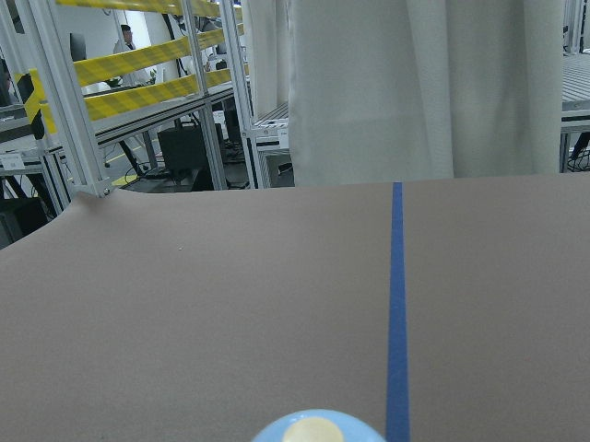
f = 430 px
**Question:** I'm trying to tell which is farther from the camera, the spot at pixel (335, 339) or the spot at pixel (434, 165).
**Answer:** The spot at pixel (434, 165).

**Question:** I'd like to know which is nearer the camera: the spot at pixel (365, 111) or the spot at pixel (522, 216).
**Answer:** The spot at pixel (522, 216).

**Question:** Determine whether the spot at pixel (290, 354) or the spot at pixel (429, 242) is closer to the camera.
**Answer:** The spot at pixel (290, 354).

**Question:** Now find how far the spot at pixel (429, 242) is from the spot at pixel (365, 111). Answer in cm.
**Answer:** 74.2 cm.

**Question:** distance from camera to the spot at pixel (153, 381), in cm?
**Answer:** 24.3 cm.

